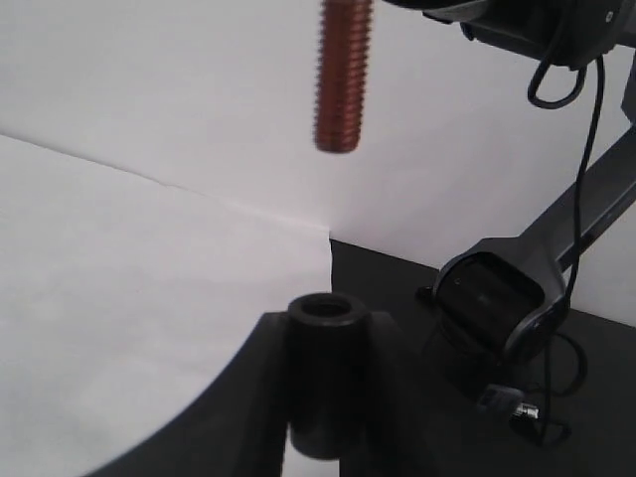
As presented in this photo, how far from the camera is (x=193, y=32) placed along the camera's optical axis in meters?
0.637

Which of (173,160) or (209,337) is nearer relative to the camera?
(209,337)

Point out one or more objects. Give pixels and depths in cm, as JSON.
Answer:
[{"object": "copper bolt", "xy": [343, 75], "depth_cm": 9.0}, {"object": "black sleeve", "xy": [328, 369], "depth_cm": 10.3}]

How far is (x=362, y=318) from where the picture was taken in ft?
0.343

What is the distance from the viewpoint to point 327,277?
2.112ft

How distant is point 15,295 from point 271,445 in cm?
46.8

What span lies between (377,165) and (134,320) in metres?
0.393

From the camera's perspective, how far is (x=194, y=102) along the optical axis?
0.679m

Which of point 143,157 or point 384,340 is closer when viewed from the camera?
point 384,340

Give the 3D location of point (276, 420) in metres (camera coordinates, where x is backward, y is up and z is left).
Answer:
(-0.092, -0.038, 0.008)

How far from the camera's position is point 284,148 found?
2.309 ft

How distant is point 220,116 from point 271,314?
0.609 m

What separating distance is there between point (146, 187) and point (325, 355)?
67.1cm

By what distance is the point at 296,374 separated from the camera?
0.347 feet

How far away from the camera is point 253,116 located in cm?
68.5

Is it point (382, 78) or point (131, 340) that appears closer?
point (131, 340)

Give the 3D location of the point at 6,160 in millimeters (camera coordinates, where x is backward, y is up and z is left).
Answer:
(-678, 78, 427)

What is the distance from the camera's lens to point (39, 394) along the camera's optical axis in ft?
1.256
